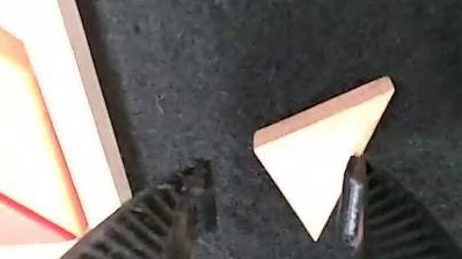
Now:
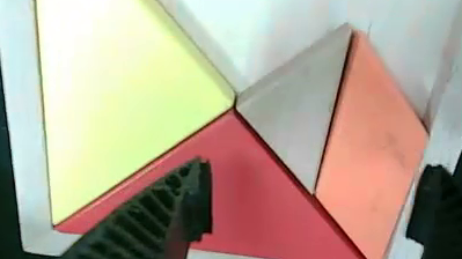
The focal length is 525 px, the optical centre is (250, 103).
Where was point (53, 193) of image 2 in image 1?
out of view
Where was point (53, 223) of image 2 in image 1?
out of view
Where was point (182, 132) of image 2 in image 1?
out of view
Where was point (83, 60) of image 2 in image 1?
out of view
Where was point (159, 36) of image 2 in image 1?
out of view
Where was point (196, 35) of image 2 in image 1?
out of view
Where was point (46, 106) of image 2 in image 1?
out of view
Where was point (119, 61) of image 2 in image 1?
out of view
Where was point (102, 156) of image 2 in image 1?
out of view
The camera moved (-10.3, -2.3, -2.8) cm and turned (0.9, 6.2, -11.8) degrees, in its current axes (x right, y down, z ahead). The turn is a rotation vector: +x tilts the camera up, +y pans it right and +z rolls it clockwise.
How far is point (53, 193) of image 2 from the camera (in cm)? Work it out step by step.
Same point in image 1: out of view, so can't triangulate
Depth: about 15.9 cm
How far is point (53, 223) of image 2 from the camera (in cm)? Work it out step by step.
Same point in image 1: out of view, so can't triangulate
Depth: about 16.4 cm
